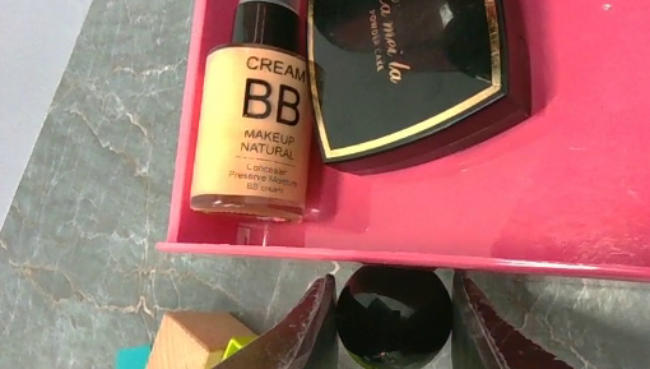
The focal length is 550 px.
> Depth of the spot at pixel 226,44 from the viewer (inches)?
7.2 in
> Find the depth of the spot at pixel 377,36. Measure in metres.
0.162 m
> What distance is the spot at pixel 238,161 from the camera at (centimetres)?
17.2 cm
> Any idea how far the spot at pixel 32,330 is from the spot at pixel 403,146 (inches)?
11.3 in
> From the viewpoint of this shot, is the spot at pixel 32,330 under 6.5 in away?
nope
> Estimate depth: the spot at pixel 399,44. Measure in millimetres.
156 mm
